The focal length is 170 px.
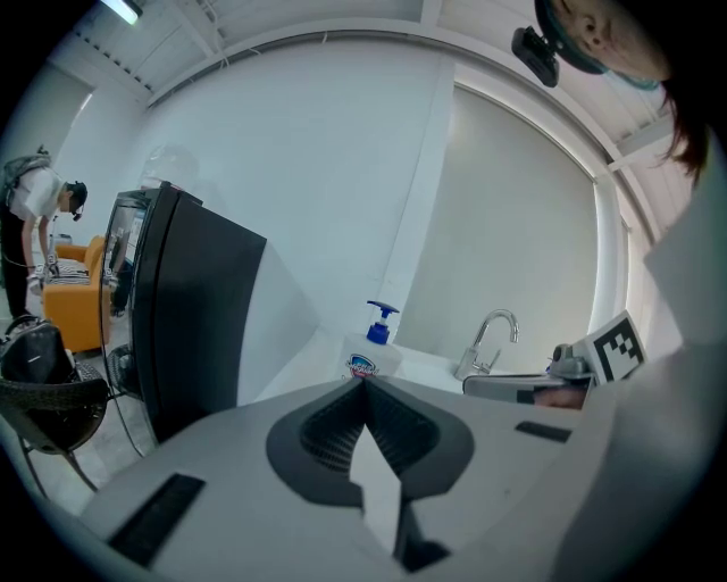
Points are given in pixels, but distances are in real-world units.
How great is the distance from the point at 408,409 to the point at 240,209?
80.6 cm

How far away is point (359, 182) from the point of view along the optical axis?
0.544 metres

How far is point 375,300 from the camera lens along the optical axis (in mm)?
552

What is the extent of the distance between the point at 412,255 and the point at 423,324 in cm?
32.9

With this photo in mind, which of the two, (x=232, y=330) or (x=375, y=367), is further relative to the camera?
(x=232, y=330)

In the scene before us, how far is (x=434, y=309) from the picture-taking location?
0.714 metres

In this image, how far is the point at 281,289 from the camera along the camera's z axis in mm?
560

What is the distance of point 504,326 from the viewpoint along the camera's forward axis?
28.18 inches

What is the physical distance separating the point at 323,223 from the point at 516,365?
3.898ft

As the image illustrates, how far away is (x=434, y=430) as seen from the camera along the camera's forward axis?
5.0 cm

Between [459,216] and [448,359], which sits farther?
[459,216]

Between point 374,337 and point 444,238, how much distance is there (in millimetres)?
657

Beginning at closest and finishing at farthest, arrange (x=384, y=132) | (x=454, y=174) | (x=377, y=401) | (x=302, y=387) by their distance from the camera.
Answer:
(x=377, y=401) → (x=302, y=387) → (x=384, y=132) → (x=454, y=174)

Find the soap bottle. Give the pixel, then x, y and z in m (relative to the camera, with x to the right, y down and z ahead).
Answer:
(372, 350), at (0.011, 0.081, 0.226)

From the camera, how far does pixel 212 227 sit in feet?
1.028

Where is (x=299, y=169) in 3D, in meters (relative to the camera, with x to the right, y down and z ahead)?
(-0.245, -0.463, 0.550)

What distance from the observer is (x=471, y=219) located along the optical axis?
704 mm

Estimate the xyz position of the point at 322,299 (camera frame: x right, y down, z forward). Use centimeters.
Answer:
(-13.8, 2.7, 55.7)
